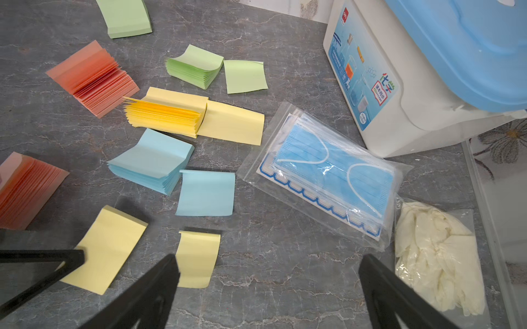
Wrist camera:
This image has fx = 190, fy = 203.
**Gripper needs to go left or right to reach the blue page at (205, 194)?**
left

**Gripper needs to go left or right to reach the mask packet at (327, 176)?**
right

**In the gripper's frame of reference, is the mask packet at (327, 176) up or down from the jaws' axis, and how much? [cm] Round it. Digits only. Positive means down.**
6

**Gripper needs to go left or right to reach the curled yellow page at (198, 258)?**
left

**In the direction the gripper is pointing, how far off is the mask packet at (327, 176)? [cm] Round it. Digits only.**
19

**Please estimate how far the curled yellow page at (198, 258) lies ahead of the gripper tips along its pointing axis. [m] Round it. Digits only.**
0.10

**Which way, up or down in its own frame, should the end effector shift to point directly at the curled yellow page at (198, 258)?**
down

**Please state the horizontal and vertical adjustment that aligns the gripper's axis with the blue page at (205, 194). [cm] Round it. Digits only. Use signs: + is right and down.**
[-10, 8]

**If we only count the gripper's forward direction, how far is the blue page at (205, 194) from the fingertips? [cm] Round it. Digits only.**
16

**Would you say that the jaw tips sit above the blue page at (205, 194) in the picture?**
no

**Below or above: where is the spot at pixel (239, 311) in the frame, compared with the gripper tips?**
below

